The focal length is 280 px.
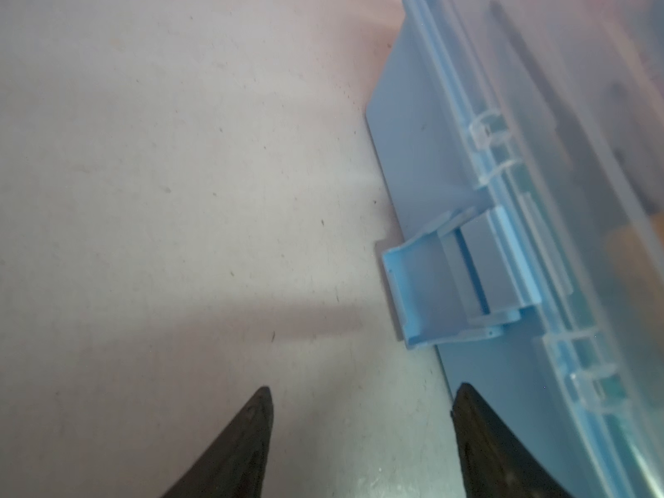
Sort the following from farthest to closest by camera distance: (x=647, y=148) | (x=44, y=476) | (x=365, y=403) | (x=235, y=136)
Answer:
(x=235, y=136) > (x=365, y=403) > (x=44, y=476) > (x=647, y=148)

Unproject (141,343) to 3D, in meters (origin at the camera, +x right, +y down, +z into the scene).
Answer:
(-0.070, 0.033, 0.113)

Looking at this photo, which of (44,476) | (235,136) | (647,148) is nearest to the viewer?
(647,148)

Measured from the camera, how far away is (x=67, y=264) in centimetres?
11.5

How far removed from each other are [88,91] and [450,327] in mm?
189

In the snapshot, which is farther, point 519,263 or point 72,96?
point 72,96

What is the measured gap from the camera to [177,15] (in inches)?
6.55

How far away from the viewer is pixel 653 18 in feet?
0.210

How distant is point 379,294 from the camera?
0.147 m

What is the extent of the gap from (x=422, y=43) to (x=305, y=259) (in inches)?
4.12

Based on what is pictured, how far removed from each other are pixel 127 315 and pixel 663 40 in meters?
0.187

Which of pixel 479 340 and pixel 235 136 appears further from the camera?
pixel 235 136

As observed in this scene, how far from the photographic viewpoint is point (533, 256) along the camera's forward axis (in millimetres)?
86

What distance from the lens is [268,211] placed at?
144mm

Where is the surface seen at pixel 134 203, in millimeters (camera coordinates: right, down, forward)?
(-83, -18, 128)

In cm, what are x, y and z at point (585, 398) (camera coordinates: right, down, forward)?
(7.6, 4.2, 7.6)

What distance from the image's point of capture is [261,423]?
85 millimetres

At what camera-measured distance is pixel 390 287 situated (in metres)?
0.143

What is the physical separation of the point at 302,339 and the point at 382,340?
40 millimetres

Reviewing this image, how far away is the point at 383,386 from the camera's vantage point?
0.435 feet

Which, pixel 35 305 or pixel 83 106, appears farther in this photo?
pixel 83 106

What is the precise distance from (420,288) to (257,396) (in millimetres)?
81
